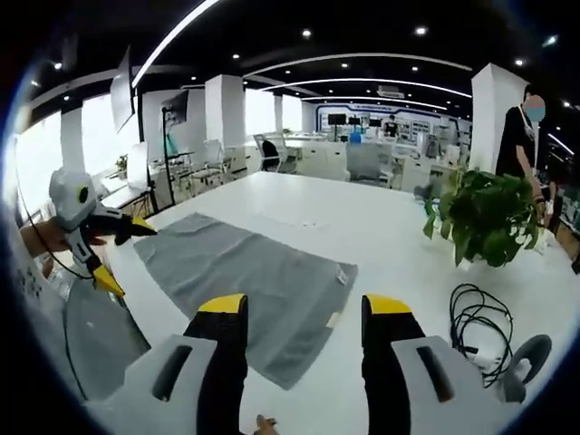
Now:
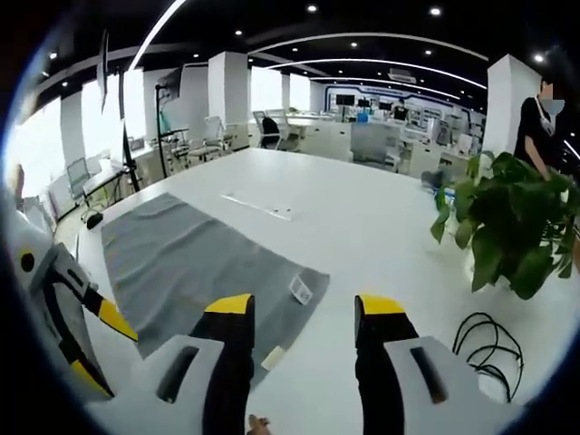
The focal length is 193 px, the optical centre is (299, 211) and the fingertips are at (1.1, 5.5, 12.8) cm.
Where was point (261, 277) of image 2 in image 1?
[310, 272]
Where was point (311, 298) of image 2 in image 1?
[347, 281]
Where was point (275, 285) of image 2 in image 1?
[321, 276]
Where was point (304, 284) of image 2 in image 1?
[342, 271]
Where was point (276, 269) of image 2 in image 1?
[319, 265]
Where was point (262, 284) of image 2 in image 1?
[311, 276]
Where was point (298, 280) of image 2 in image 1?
[339, 269]
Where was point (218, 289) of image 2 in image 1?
[280, 283]
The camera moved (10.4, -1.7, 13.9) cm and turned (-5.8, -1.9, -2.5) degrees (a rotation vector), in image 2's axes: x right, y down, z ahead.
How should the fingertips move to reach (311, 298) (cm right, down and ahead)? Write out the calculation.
Same point in image 1: (347, 281)
Lens distortion: too large to triangulate
Depth ≈ 29.1 cm
Right of the camera ≈ 1.9 cm
Down from the camera ≈ 14.3 cm
Offset = (right, down, depth) - fingertips = (1.9, 14.3, 29.1) - (1.1, 5.5, 12.8) = (0.8, 8.8, 16.3) cm
Would closing now pinch that exact spot? no
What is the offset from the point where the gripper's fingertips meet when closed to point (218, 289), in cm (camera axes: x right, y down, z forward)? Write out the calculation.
Same point in image 1: (280, 283)
Lens distortion: too large to triangulate
Depth ≈ 29.4 cm
Right of the camera ≈ -14.1 cm
Down from the camera ≈ 13.7 cm
Offset = (right, down, depth) - fingertips = (-14.1, 13.7, 29.4) - (1.1, 5.5, 12.8) = (-15.2, 8.2, 16.6) cm
Would closing now pinch that exact spot? no
